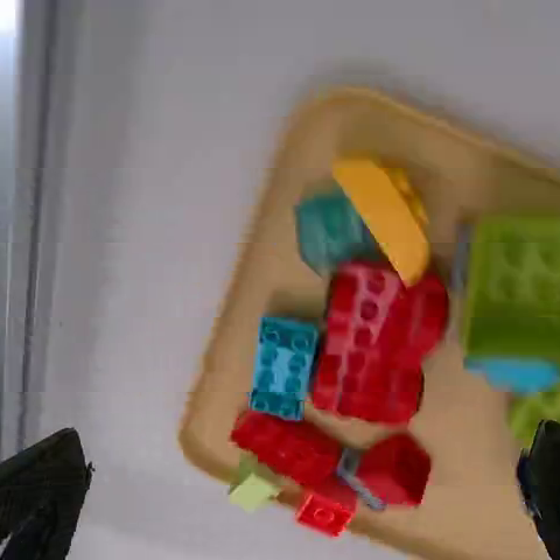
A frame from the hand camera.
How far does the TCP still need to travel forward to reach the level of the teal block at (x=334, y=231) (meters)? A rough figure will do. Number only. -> 0.14
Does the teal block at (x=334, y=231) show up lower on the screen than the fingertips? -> no
